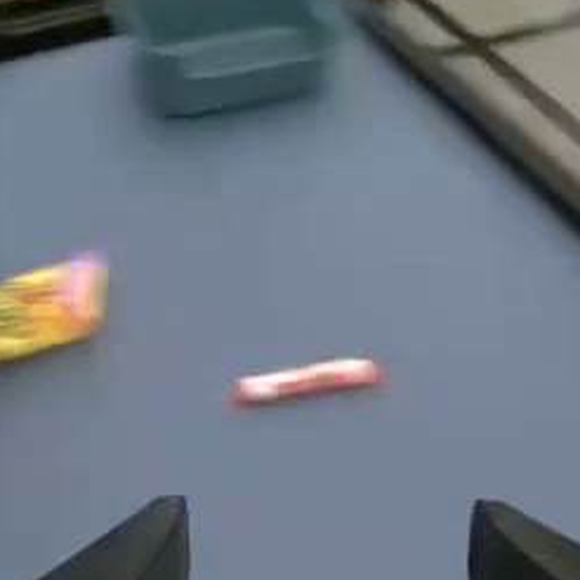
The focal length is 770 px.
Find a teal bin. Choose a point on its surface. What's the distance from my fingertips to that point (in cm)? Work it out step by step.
Where the fingertips would meet: pixel (338, 524), depth ≈ 10.9 cm
Teal bin: pixel (225, 24), depth ≈ 58.7 cm
Forward = object depth - fingertip depth = 58.7 - 10.9 = 47.8 cm
Right of the fingertips ≈ -4.1 cm
Down from the fingertips ≈ -30.3 cm
Total distance = √(forward² + right² + down²) = √(47.8² + (-4.1)² + (-30.3)²) = 56.7 cm
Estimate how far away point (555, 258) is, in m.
0.466
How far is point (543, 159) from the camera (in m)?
0.498
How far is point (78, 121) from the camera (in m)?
0.538
